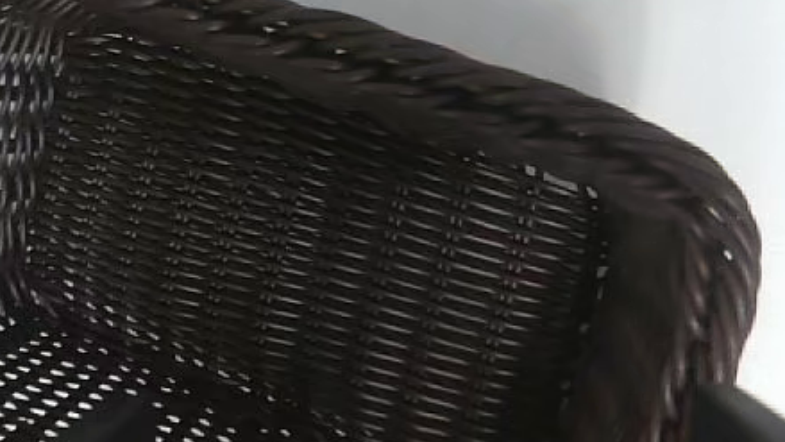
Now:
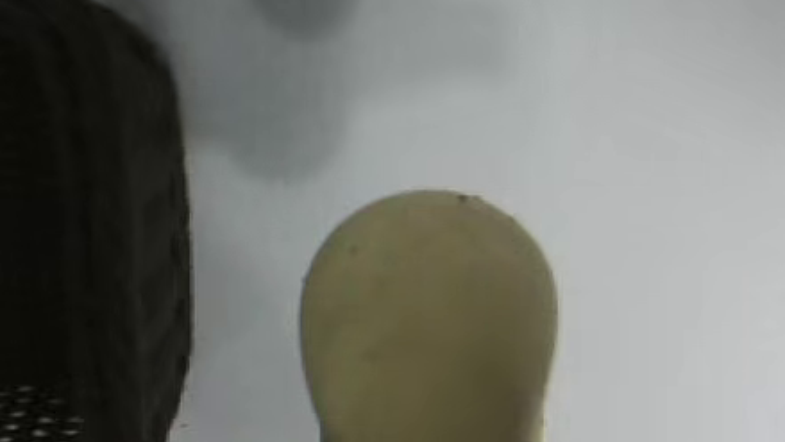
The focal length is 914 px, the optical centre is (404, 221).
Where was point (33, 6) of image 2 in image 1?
[693, 189]
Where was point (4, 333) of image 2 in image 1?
[381, 426]
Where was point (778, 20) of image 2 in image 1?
out of view
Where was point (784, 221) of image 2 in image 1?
out of view
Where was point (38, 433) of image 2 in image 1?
out of view
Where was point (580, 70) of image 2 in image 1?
out of view
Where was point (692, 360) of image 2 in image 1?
out of view
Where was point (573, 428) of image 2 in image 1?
out of view
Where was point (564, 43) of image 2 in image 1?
out of view
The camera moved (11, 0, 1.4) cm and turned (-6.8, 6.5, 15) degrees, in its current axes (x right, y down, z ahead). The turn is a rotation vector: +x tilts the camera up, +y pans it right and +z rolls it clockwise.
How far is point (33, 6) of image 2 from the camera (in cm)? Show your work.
Same point in image 1: (693, 189)
Lens distortion: small
With the camera's turn undone = (693, 189) rotated by (6.8, -6.5, -15) degrees = (555, 23)
Parallax in x = 555 - 33 = 522 px
Pixels from centre = 555 - 404 = 151 px
Depth = (focal length · move right - pixels from centre · move ahead) / parallax = (914 · 11 - 151 · 1.4) / 522 = (10054 - 211.4) / 522 = 9842.6 / 522 = 18.9 cm
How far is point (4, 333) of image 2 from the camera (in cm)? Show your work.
Same point in image 1: (381, 426)
Lens distortion: small
With the camera's turn undone = (381, 426) rotated by (6.8, -6.5, -15) degrees = (318, 329)
Parallax in x = 318 - 4 = 314 px
Pixels from centre = 318 - 404 = -86 px
Depth = (focal length · move right - pixels from centre · move ahead) / parallax = (914 · 11 - (-86) · 1.4) / 314 = (10054 - (-120.4)) / 314 = 10174.4 / 314 = 32.4 cm
